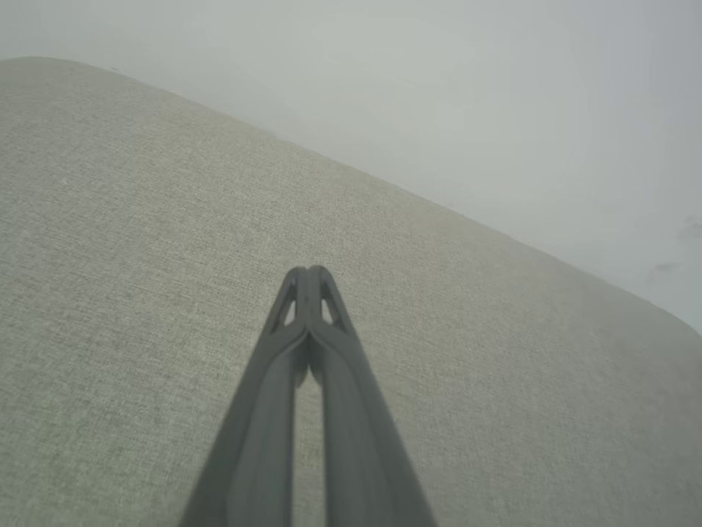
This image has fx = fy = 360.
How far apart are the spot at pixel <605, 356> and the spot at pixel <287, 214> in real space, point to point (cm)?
34.4 cm

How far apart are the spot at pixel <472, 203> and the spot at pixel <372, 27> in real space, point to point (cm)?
35.8 cm

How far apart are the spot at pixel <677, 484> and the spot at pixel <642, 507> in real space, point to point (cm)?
6.2 cm

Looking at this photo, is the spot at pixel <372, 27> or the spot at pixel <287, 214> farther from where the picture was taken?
The spot at pixel <372, 27>

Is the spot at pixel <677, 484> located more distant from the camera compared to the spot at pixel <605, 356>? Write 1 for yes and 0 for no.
0

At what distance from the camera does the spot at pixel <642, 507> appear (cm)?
26.0 cm

